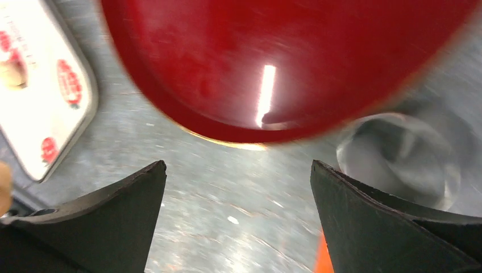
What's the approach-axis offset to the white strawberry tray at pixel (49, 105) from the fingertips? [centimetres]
18 centimetres
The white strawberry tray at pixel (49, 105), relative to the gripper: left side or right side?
Left
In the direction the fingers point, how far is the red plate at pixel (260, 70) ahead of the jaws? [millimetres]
84 millimetres
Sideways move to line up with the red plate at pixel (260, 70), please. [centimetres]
Right 2 centimetres
